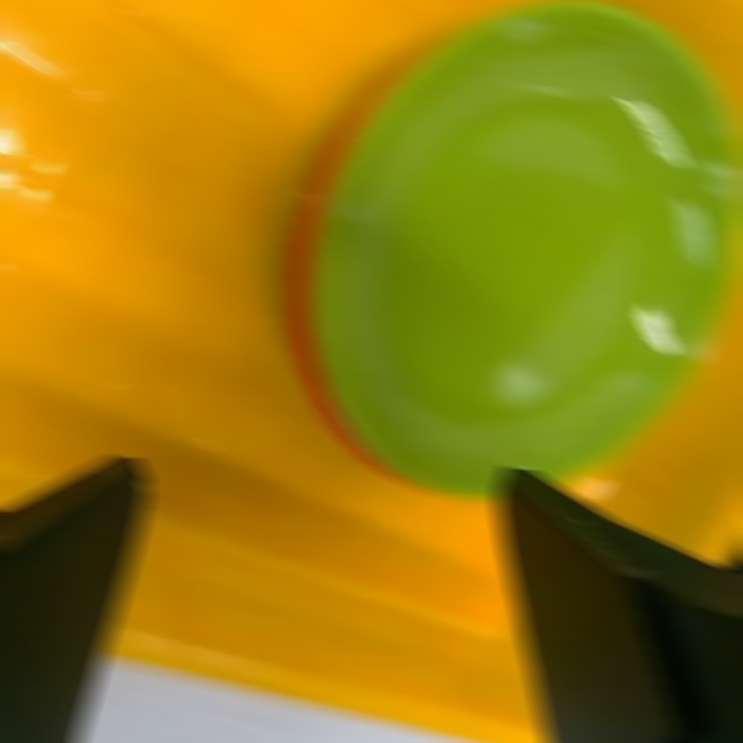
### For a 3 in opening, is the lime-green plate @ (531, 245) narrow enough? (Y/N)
N

